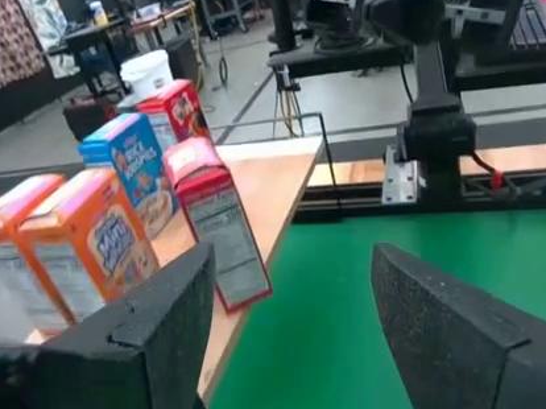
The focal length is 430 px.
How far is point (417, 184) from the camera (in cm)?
64.7
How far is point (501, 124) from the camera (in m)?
2.534
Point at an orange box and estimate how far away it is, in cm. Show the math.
Pixel: (83, 228)
Edges: (47, 268), (135, 211)
Apparent size = sqrt((135 - 47)^2 + (268 - 211)^2) = 105 px
True size: about 8.0 cm
Distance = focal length * true size / apparent size = 430 * 8.0 / 105 = 32.8 cm
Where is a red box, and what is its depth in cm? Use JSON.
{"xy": [197, 170], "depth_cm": 28.9}
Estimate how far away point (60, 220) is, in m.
0.289
